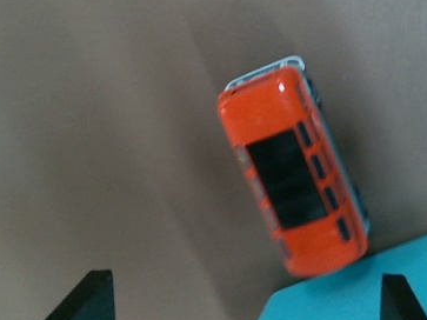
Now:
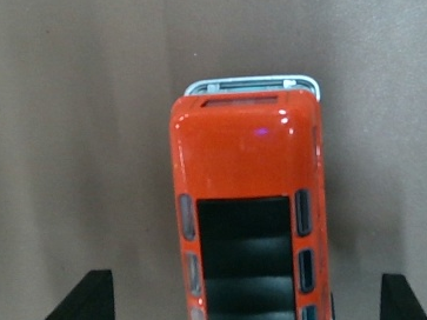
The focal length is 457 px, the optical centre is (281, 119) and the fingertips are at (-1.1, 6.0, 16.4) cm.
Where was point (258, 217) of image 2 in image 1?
[279, 144]
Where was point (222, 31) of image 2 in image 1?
[236, 45]
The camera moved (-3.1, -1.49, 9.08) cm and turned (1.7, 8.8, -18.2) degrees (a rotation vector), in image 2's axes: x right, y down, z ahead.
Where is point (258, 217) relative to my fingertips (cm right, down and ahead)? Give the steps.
In image 1: (279, 144)
Lens distortion: small
With the camera's turn undone = (279, 144) rotated by (-1.7, -8.8, 18.2) degrees = (199, 145)
Disparity in y = 145 - 217 = -72 px
Pixels from centre = 145 - 119 = 26 px
Depth = (focal length * move down - pixels from centre * move ahead) / disparity = (457 * (-1.49) - 26 * 9.08) / (-72) = (-680.93 - 236.08) / (-72) = -917.01 / (-72) = 12.7 cm
Right of the camera = (x - centre x) * depth / focal length = (258 - 281) * 12.7 / 457 = -0.6 cm
Down from the camera = (y - centre y) * depth / focal length = (217 - 119) * 12.7 / 457 = 2.7 cm
From the fingertips = (right, down, depth) - fingertips = (-0.6, 2.7, 12.7) - (-1.1, 6.0, 16.4) = (0.5, -3.3, -3.7) cm
Is that point where the fingertips would close? no
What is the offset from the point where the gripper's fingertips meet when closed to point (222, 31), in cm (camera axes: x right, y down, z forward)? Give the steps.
In image 1: (236, 45)
Lens distortion: small
With the camera's turn undone = (236, 45) rotated by (-1.7, -8.8, 18.2) degrees = (189, 35)
Disparity in x = 189 - 222 = -33 px
Pixels from centre = 189 - 281 = -92 px
Depth = (focal length * move right - pixels from centre * move ahead) / disparity = (457 * (-3.1) - (-92) * 9.08) / (-33) = (-1416.7 - (-835.36)) / (-33) = -581.34 / (-33) = 17.6 cm
Right of the camera = (x - centre x) * depth / focal length = (222 - 281) * 17.6 / 457 = -2.3 cm
Down from the camera = (y - centre y) * depth / focal length = (31 - 119) * 17.6 / 457 = -3.4 cm
From the fingertips = (right, down, depth) - fingertips = (-2.3, -3.4, 17.6) - (-1.1, 6.0, 16.4) = (-1.2, -9.4, 1.2) cm
Is that point where the fingertips would close? no
